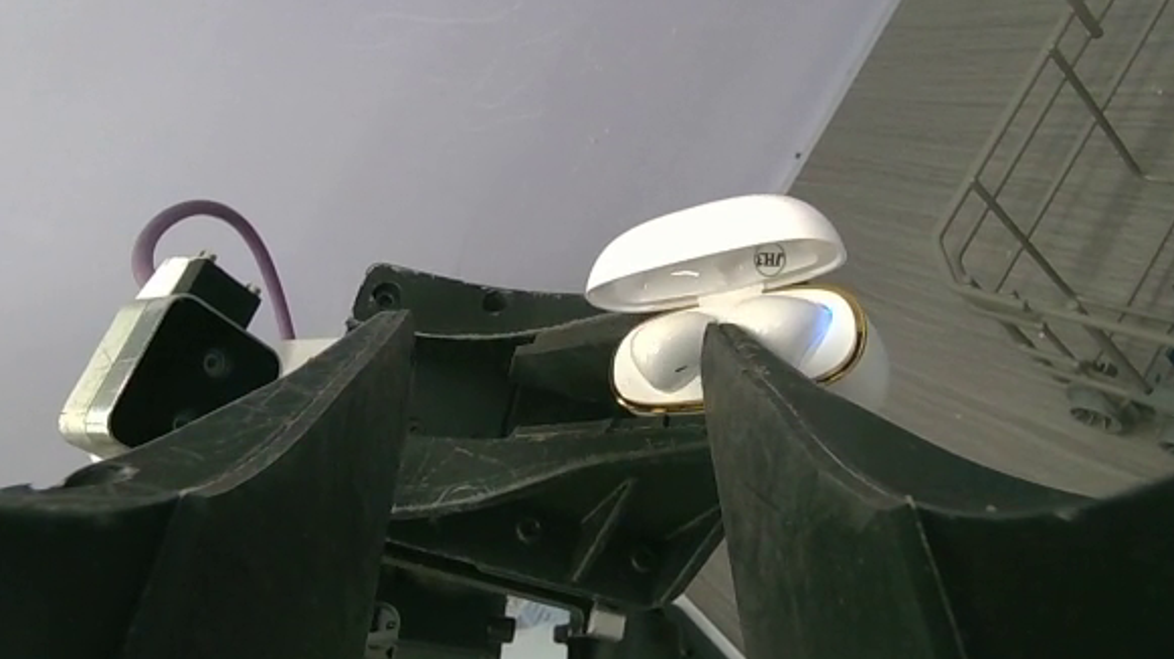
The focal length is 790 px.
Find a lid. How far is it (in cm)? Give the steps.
Position in the image: (764, 241)
Edge pixels: (701, 204), (720, 293)
Apparent span = sqrt((720 - 701)^2 + (293 - 204)^2) = 91 px
Real span ≈ 1.7 cm
Distance = focal length * real span / apparent span = 790 * 1.7 / 91 = 14.8 cm
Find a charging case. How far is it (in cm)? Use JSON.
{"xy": [724, 251], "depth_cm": 14.2}
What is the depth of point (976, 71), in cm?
64.9
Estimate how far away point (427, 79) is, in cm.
66.2
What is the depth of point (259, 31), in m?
0.599
